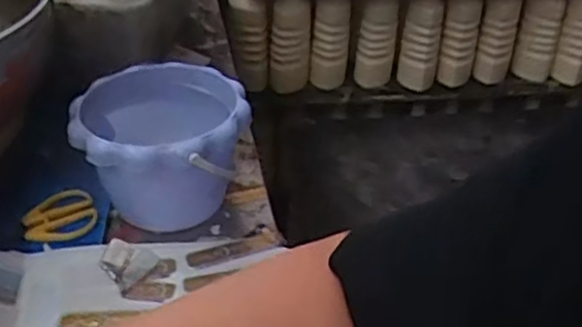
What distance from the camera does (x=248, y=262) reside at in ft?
2.069

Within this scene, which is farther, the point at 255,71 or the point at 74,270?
the point at 255,71

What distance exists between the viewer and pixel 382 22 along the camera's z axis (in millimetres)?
1480

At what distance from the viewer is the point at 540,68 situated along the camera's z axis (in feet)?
5.066

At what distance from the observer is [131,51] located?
31.82 inches

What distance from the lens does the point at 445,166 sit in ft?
4.220

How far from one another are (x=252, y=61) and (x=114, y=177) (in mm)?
891

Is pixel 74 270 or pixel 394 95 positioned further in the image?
pixel 394 95

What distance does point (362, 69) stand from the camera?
59.70 inches

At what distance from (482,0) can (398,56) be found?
0.728 ft

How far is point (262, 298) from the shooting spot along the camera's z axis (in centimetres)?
34.5

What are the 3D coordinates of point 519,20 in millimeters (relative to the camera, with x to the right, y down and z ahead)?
(488, -306, 1478)

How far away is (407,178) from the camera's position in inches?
49.30

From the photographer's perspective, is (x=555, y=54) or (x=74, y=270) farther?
(x=555, y=54)

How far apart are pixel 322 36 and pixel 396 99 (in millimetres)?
211

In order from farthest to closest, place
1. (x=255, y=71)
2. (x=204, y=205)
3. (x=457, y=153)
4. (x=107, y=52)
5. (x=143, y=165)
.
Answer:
(x=255, y=71), (x=457, y=153), (x=107, y=52), (x=204, y=205), (x=143, y=165)

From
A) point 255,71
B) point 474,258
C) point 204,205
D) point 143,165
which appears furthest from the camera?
point 255,71

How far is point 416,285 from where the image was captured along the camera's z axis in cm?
36.9

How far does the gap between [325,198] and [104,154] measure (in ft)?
2.337

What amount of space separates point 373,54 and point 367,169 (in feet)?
1.152

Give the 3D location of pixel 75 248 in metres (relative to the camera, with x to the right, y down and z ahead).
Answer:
(-0.191, 0.075, 0.620)

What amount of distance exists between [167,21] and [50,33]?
215mm

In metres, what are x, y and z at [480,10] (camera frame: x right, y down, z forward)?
(0.416, -0.335, 1.521)
